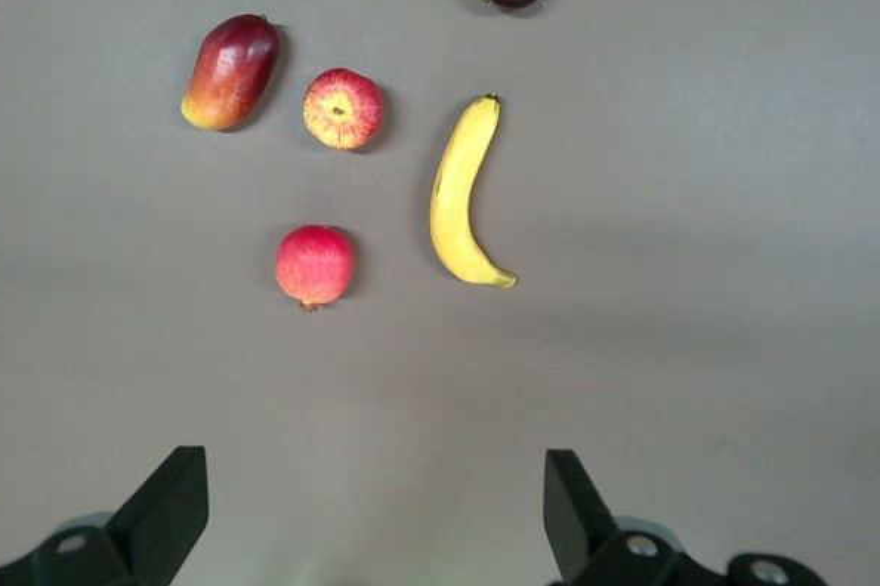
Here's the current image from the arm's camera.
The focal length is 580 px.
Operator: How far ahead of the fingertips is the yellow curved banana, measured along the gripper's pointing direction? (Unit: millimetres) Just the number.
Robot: 411
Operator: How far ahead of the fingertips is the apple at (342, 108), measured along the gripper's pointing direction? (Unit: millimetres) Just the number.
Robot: 371
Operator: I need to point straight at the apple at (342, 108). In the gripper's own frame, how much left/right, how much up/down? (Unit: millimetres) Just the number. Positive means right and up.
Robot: (-53, 170)
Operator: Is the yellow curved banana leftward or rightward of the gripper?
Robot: right
